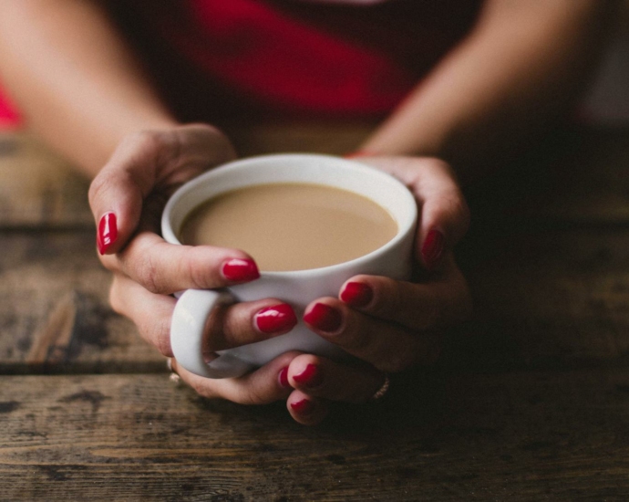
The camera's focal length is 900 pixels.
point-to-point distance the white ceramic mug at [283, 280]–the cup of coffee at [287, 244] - 4.3 cm
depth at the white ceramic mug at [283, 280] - 30.1 cm
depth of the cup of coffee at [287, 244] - 34.3 cm
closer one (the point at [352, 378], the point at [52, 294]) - the point at [352, 378]
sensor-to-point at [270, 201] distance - 37.5 cm
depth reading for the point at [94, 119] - 47.3 cm
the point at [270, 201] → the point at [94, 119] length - 14.6 cm
